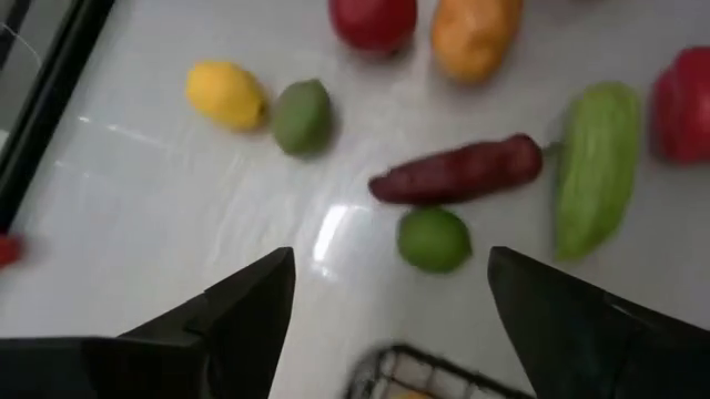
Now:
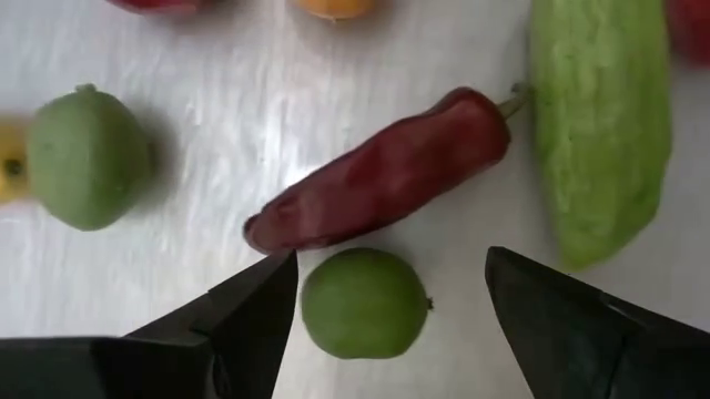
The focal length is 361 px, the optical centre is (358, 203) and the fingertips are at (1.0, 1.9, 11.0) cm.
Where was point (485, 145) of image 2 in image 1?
[527, 167]
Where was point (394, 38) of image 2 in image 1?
[489, 97]
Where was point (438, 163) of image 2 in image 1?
[498, 170]
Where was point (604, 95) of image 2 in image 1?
[598, 155]
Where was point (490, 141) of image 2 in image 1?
[531, 165]
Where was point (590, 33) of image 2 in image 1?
[598, 122]
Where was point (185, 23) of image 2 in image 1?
[369, 63]
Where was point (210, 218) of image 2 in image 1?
[349, 169]
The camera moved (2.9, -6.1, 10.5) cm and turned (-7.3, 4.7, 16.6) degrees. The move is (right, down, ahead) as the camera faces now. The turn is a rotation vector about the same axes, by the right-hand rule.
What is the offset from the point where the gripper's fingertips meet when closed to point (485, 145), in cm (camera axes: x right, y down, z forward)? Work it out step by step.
Match in image 1: (527, 167)
Lens distortion: small
Without the rotation = (527, 167) rotated by (7.3, -4.7, -16.6) degrees = (473, 79)
Disparity in y = 79 - 145 = -66 px
Pixels from centre = 79 - 203 = -124 px
Depth = (focal length · move down - pixels from centre · move ahead) / disparity = (361 · (-6.1) - (-124) · 10.5) / (-66) = (-2202.1 - (-1302)) / (-66) = -900.1 / (-66) = 13.6 cm
Right of the camera = (x - centre x) · depth / focal length = (485 - 358) · 13.6 / 361 = 4.8 cm
Down from the camera = (y - centre y) · depth / focal length = (145 - 203) · 13.6 / 361 = -2.2 cm
Offset = (right, down, depth) - fingertips = (4.8, -2.2, 13.6) - (1.0, 1.9, 11.0) = (3.8, -4.1, 2.6) cm
Between the fingers? no
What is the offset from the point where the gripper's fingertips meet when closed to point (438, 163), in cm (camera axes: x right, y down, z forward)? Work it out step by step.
Match in image 1: (498, 170)
Lens distortion: small
Without the rotation = (498, 170) rotated by (7.3, -4.7, -16.6) degrees = (447, 90)
Disparity in y = 90 - 163 = -73 px
Pixels from centre = 90 - 203 = -113 px
Depth = (focal length · move down - pixels from centre · move ahead) / disparity = (361 · (-6.1) - (-113) · 10.5) / (-73) = (-2202.1 - (-1186.5)) / (-73) = -1015.6 / (-73) = 13.9 cm
Right of the camera = (x - centre x) · depth / focal length = (438 - 358) · 13.9 / 361 = 3.1 cm
Down from the camera = (y - centre y) · depth / focal length = (163 - 203) · 13.9 / 361 = -1.5 cm
Offset = (right, down, depth) - fingertips = (3.1, -1.5, 13.9) - (1.0, 1.9, 11.0) = (2.1, -3.4, 2.9) cm
Between the fingers? no
